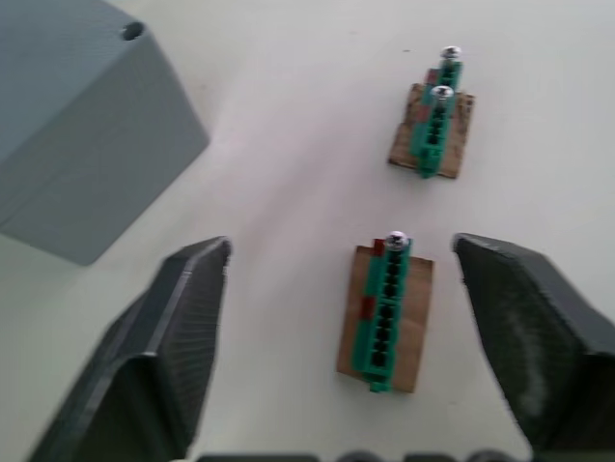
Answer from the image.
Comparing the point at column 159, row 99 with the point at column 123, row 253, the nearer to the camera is the point at column 159, row 99.
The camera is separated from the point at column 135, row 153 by 5 inches.
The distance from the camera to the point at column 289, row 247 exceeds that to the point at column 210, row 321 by 2 inches.
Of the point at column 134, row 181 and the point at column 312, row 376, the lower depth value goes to the point at column 312, row 376.
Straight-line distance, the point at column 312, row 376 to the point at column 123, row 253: 3 inches.
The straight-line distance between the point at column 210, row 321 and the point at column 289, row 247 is 2 inches.
